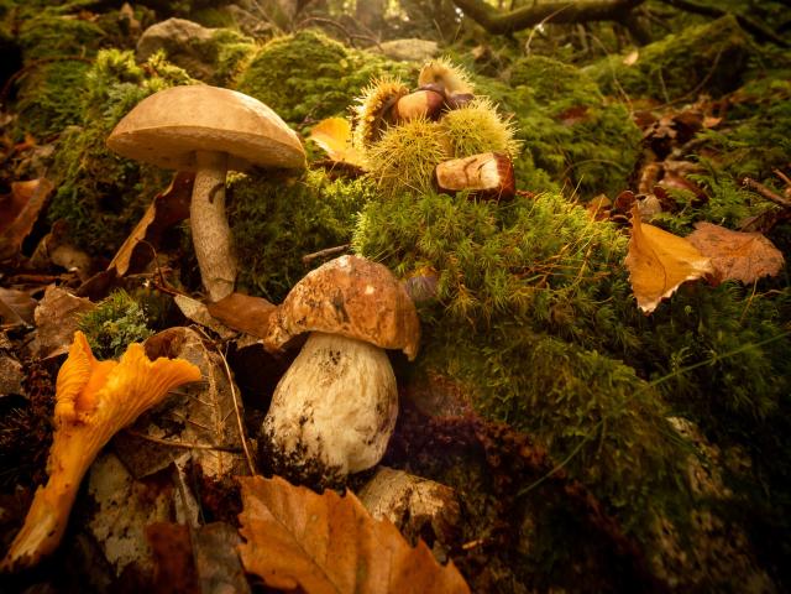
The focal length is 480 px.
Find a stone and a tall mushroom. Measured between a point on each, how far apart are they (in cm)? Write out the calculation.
Stone: pixel (414, 507), depth ≈ 19.8 cm
Tall mushroom: pixel (339, 370), depth ≈ 22.8 cm
Difference in the image plane ≈ 6.3 cm
Depth difference = 22.8 - 19.8 = 3.0 cm
Straight-line distance = √(difference in the image plane² + depth difference²) = √(6.3² + 3.0²) = 7.0 cm
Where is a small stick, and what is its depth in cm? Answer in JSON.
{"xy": [237, 415], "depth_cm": 23.1}
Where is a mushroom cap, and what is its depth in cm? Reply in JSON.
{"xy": [207, 131], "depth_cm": 26.5}
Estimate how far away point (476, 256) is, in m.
0.242
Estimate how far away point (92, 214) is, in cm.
38.5
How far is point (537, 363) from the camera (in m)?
0.214
